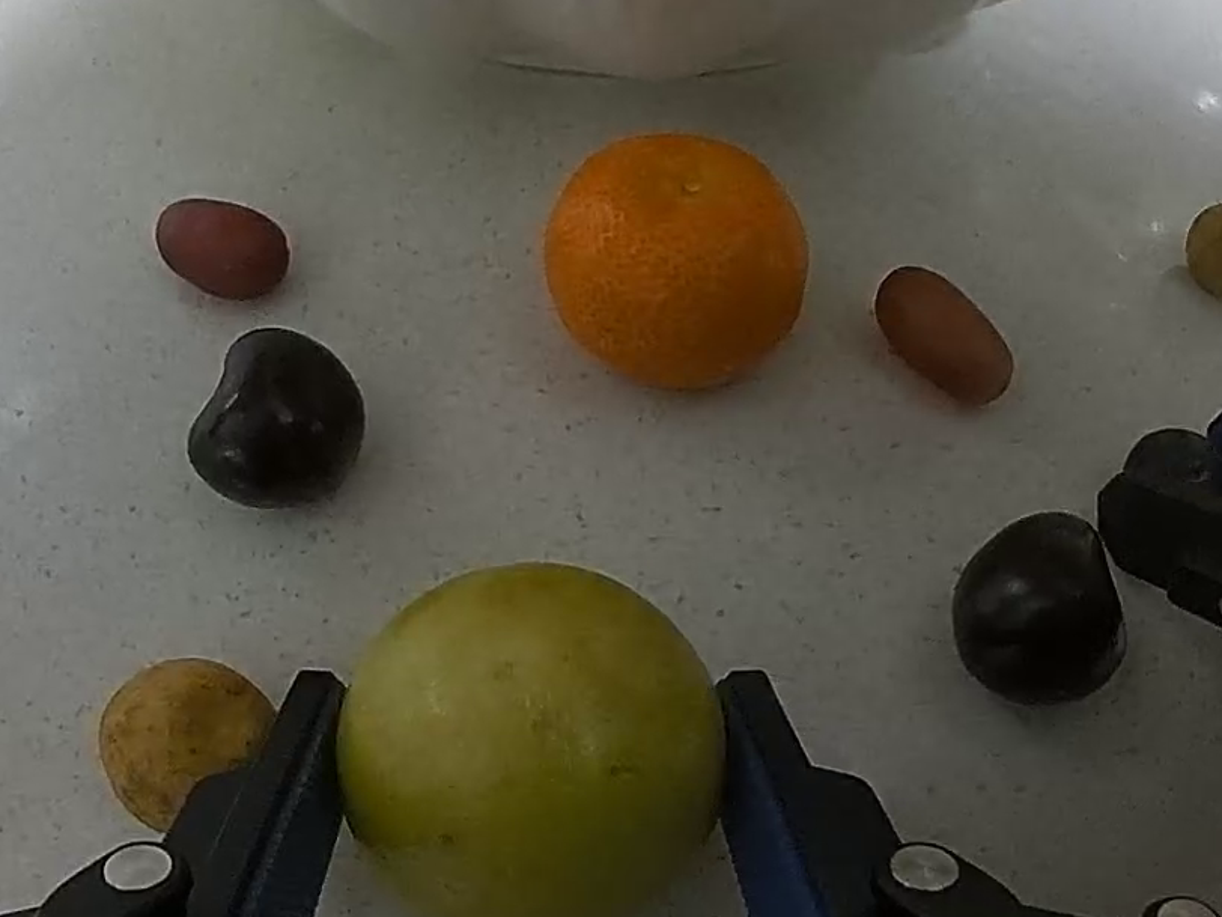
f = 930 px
**Question:** Was the camera aimed too far right to have the small brownish fruit at (935, 327) centred?
**Answer:** no

**Question:** Which side of the frame should the arm head for if it wants to avoid the small brownish fruit at (935, 327): right or left?
**Answer:** left

**Question:** Scanning this photo from top to bottom, which of the small brownish fruit at (935, 327) or the yellow-green fruit at (535, 728) do you reach last?
**Answer:** the yellow-green fruit

**Question:** Is it untrue that the yellow-green fruit at (535, 728) is not right of the glossy dark plum-like fruit at (276, 435)?
**Answer:** yes

**Question:** Suppose the yellow-green fruit at (535, 728) is rotated so it points at the glossy dark plum-like fruit at (276, 435). Does it then point left or right in the camera's view?
**Answer:** left

